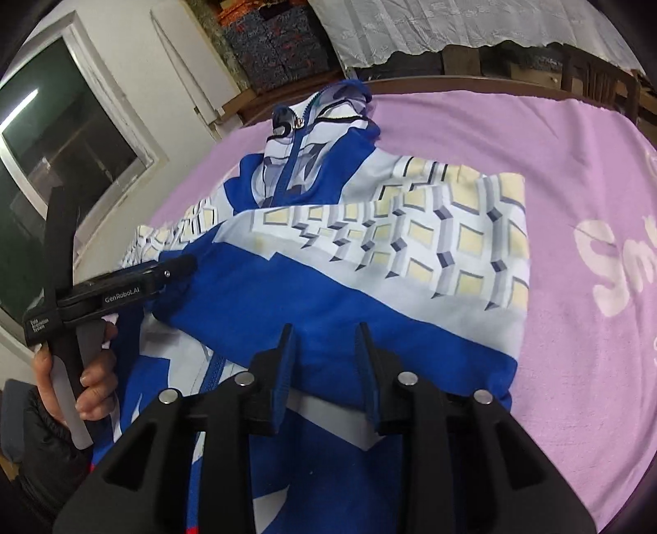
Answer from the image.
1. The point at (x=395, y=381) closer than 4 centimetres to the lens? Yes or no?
no
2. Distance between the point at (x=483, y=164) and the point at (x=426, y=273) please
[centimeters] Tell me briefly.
Roughly 13.4 centimetres in a straight line.
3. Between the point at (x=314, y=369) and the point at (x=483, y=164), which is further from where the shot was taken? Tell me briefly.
That's the point at (x=483, y=164).
